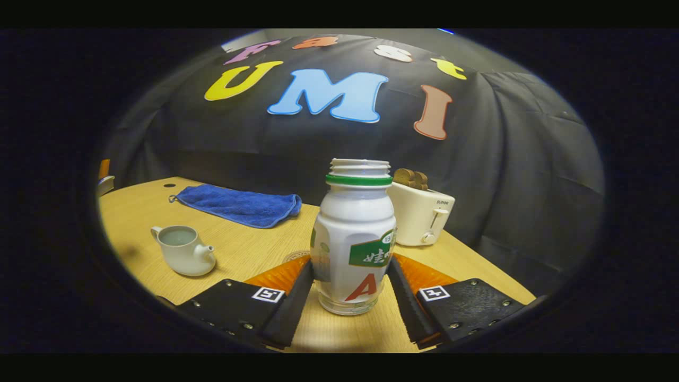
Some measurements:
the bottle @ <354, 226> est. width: 2 inches.
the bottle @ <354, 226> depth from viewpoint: 4 inches.
